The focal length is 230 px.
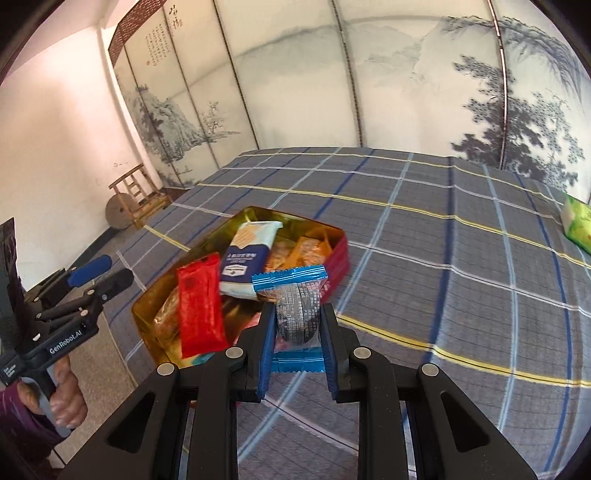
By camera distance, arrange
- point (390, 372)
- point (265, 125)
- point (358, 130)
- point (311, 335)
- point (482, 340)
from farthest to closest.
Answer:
point (265, 125)
point (358, 130)
point (482, 340)
point (311, 335)
point (390, 372)

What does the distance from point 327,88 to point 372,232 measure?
616mm

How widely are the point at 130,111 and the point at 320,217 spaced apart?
2.107 m

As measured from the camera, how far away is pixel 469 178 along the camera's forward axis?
0.367 meters

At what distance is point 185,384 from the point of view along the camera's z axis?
0.061 metres

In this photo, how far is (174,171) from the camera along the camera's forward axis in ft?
5.175

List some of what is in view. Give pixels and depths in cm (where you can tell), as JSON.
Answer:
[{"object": "blue-white cracker pack", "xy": [248, 255], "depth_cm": 26.7}, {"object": "green packet", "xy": [576, 225]}, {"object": "red packet", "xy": [200, 307], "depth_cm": 21.7}]

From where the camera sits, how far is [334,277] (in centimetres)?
24.4

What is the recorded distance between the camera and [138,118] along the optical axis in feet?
4.310

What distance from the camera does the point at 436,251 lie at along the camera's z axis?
257 mm

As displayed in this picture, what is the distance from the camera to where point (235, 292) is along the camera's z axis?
0.237m

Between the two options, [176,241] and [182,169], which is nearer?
[176,241]

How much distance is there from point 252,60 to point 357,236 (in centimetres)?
85.6

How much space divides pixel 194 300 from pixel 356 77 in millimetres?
751

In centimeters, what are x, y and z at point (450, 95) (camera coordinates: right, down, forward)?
(44.5, -44.7, 42.5)

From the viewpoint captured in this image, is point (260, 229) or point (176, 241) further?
point (176, 241)

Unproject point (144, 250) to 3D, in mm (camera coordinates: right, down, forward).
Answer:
(-344, -1, 433)

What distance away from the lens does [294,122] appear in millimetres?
795
